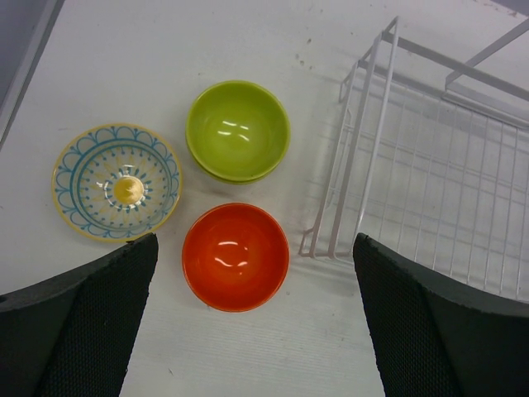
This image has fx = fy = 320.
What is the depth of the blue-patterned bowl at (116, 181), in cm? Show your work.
True span ≈ 11.8 cm
Edges: (116, 124), (116, 241)
Span in the image = 241 - 124 = 117 px
Depth = focal length * true span / span in the image = 320 * 11.8 / 117 = 32.3 cm
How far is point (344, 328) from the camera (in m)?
0.404
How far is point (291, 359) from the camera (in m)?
0.383
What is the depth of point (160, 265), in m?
0.368
